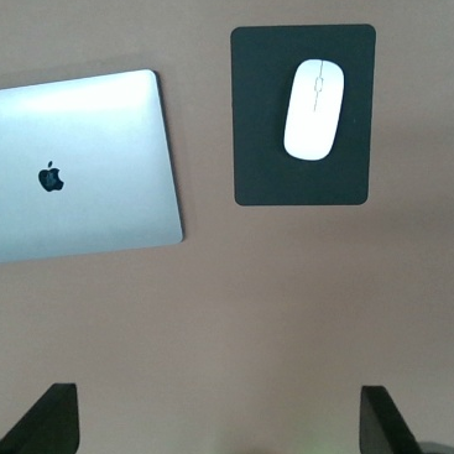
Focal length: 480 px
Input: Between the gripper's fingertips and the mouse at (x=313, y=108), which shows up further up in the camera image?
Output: In the camera image, the mouse at (x=313, y=108) appears further up.
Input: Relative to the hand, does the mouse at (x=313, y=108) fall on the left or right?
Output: The mouse at (x=313, y=108) lies to the gripper's right.
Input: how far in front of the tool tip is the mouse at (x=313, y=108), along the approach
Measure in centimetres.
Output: Along where the gripper points, the separation between its tips and the mouse at (x=313, y=108) is 39.2 cm.
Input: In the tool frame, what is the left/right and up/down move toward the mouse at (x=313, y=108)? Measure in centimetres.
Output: In gripper coordinates, pointing the fingers straight at the mouse at (x=313, y=108) calls for a shift of 8.3 cm to the right and 16.5 cm up.
